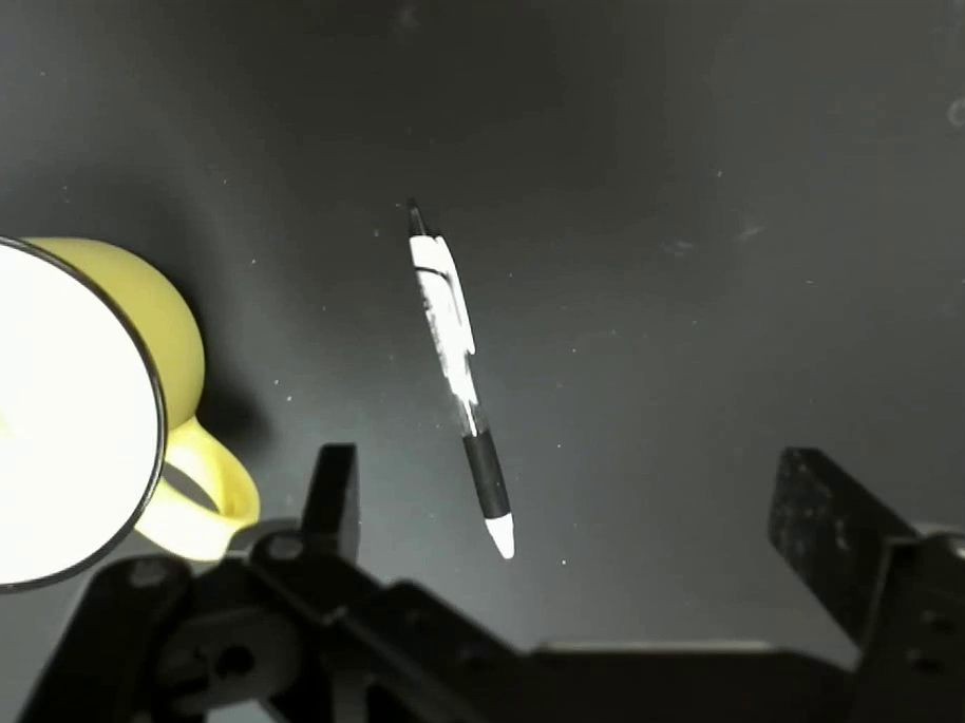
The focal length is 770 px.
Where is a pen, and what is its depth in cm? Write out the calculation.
Position in the image: (433, 262)
Endpoints: (419, 210), (510, 557)
Size in pixels = sqrt((510 - 419)^2 + (557 - 210)^2) = 359 px
True size: about 14.2 cm
Depth = focal length * true size / size in pixels = 770 * 14.2 / 359 = 30.5 cm
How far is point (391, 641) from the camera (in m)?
0.088
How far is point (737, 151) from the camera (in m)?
0.287
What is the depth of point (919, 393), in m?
0.315
